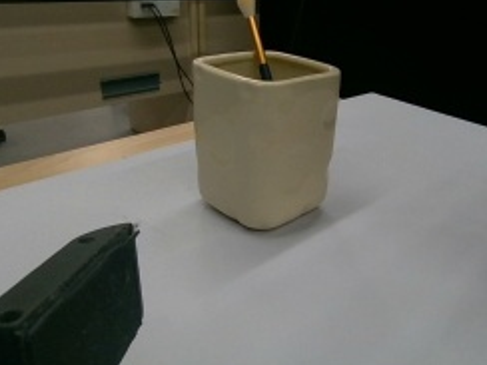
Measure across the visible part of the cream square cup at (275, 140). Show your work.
Real span: about 9.5 cm
Opposite edges: (196, 140), (332, 140)
Span in the image = 332 - 196 = 136 px
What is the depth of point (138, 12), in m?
1.350
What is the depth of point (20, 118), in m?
1.285
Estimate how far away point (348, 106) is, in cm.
58.9
